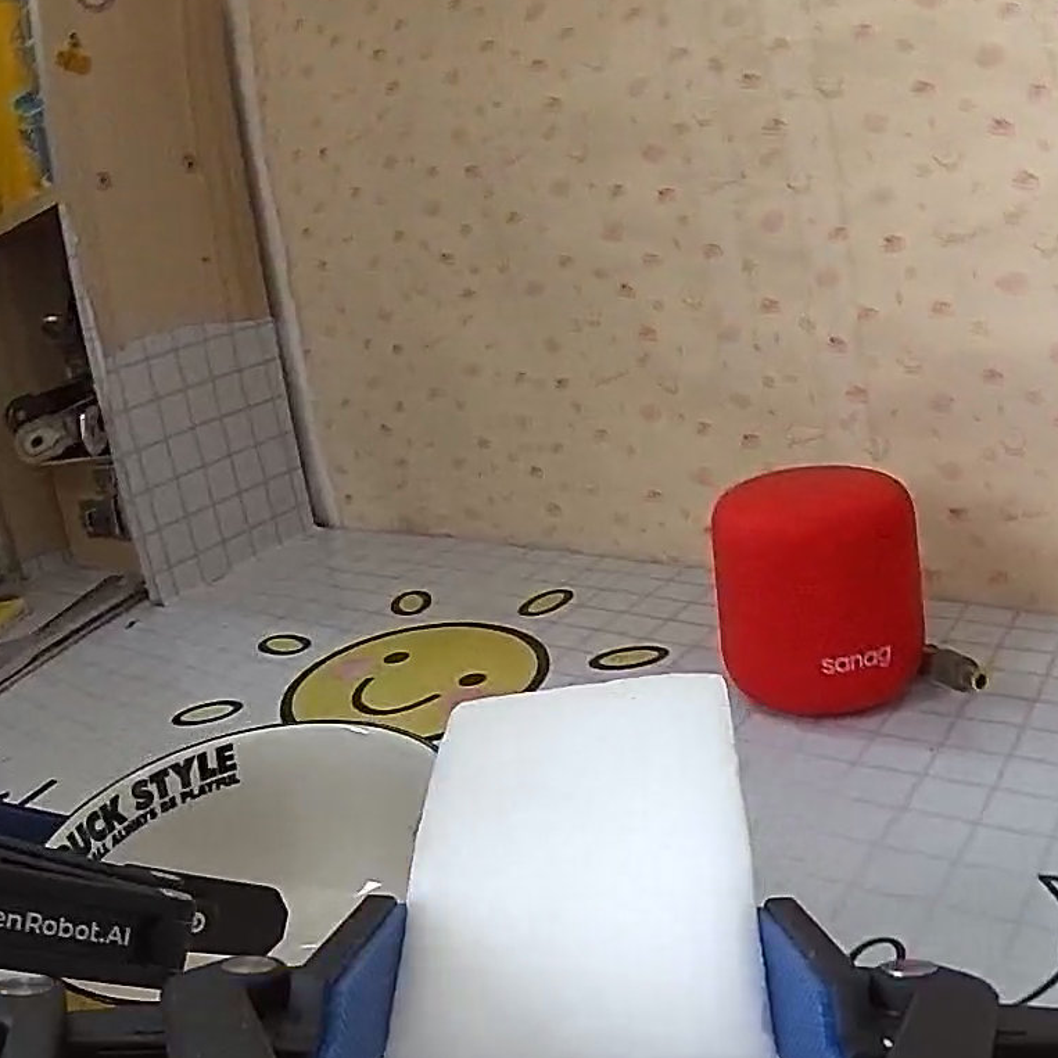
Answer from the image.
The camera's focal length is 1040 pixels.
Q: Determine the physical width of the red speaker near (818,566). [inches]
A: 3 inches
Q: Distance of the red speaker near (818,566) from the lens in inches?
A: 14 inches
